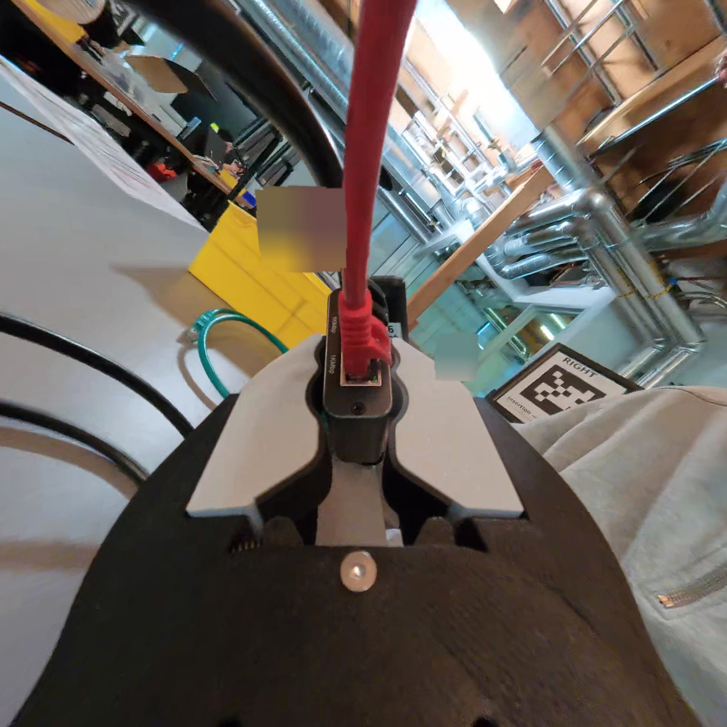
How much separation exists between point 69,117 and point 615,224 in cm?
290.7

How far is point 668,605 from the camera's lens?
22.1 cm

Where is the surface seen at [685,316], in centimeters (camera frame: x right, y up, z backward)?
(249.4, 36.6, -236.5)

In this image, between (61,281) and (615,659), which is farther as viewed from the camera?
(61,281)

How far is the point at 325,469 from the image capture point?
0.08 meters

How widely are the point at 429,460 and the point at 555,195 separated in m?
3.86

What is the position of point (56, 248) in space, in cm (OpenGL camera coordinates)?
(-22.4, 8.4, -22.3)

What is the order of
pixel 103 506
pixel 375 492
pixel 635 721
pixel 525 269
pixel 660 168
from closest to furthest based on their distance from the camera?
pixel 635 721
pixel 103 506
pixel 375 492
pixel 660 168
pixel 525 269

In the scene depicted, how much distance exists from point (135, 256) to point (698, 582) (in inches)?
21.71

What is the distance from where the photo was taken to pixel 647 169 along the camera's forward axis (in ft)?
8.92

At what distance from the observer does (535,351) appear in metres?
4.73

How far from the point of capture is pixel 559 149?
229.5cm

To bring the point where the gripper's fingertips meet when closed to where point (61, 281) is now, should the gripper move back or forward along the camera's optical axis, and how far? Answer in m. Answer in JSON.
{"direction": "forward", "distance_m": 0.056}

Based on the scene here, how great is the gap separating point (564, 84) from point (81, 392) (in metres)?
3.90

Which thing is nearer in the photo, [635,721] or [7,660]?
[635,721]

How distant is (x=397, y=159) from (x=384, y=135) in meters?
5.88

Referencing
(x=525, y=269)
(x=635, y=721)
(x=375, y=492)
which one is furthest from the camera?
(x=525, y=269)

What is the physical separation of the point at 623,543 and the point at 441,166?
5386 millimetres

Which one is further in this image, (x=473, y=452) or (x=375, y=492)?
(x=375, y=492)

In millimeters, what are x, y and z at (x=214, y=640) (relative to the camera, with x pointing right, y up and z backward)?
(-21, -39, -43)

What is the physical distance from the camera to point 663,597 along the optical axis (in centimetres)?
22.5

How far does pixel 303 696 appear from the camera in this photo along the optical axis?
38mm

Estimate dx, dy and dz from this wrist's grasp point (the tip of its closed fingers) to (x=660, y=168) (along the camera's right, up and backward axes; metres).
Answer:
(2.556, 1.667, -2.476)

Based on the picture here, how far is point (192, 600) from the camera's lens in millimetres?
47

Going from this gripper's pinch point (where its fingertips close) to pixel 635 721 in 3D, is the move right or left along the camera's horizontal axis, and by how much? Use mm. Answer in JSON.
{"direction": "right", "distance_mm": 34}

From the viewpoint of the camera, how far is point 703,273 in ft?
8.88

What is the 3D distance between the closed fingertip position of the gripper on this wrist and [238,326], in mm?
283
